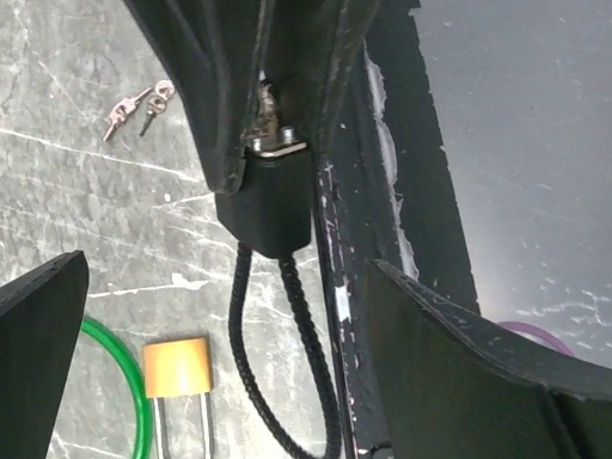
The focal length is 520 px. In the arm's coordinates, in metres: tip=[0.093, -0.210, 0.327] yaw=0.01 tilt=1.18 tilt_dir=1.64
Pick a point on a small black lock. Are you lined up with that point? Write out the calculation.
Small black lock: pixel (263, 213)
Going straight down, the gripper lands at: (288, 330)
Offset right in the picture ≈ 0.012 m, ignoring height (the point only appears left of the landing spot because of the viewpoint)
Offset up in the picture ≈ 0.013 m
Picture right, in the arm's axes = (cos(yaw), sin(yaw)) = (cos(0.01), sin(0.01)) = (1.000, 0.010)
Picture up, in the arm's axes = (-sin(yaw), cos(yaw)) = (-0.010, 1.000)
Move = offset right · picture right + offset up · picture up = 0.012 · (1.000, 0.010) + 0.013 · (-0.010, 1.000) = (0.012, 0.013) m
New position = tip + move = (0.093, -0.210) + (0.012, 0.013) = (0.105, -0.197) m
Length of the move = √(0.012² + 0.013²) = 0.018 m
Lined up (within 0.02 m)? 0.018 < 0.02, so yes
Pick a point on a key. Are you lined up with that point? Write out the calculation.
Key: pixel (126, 108)
Going straight down, the gripper lands at: (288, 330)
Offset right in the picture ≈ -0.161 m
Offset up in the picture ≈ 0.217 m
Picture right, in the arm's axes = (cos(yaw), sin(yaw)) = (cos(0.01), sin(0.01)) = (1.000, 0.010)
Picture up, in the arm's axes = (-sin(yaw), cos(yaw)) = (-0.010, 1.000)
Move = offset right · picture right + offset up · picture up = -0.161 · (1.000, 0.010) + 0.217 · (-0.010, 1.000) = (-0.163, 0.215) m
New position = tip + move = (0.093, -0.210) + (-0.163, 0.215) = (-0.070, 0.005) m
Length of the move = √((-0.163)² + 0.215²) = 0.270 m
Lined up (within 0.02 m)? 0.270 ≥ 0.02, so no
